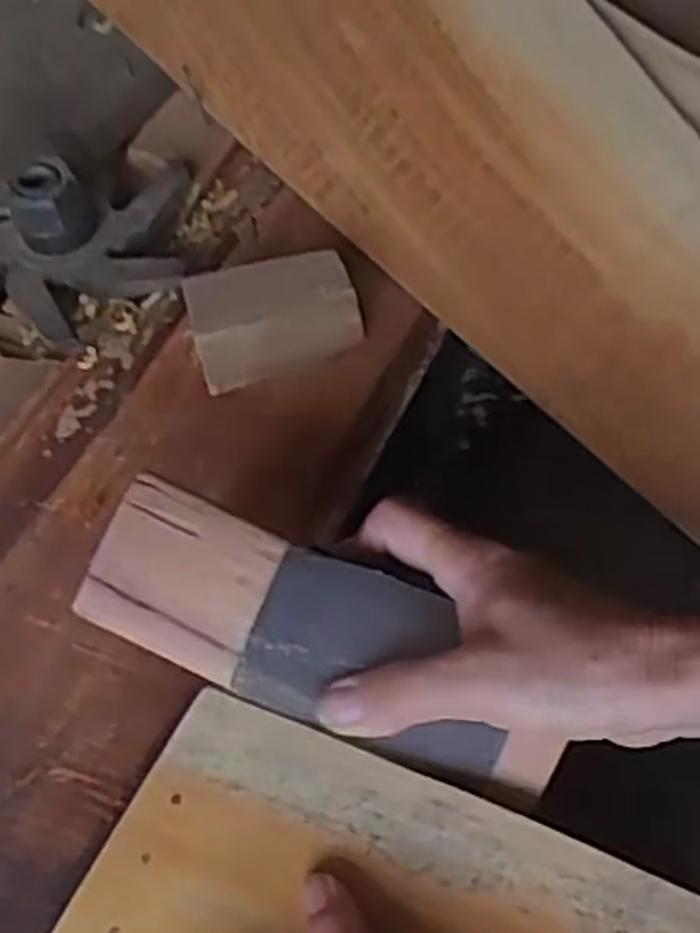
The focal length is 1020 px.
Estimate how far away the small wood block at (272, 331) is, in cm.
49.3
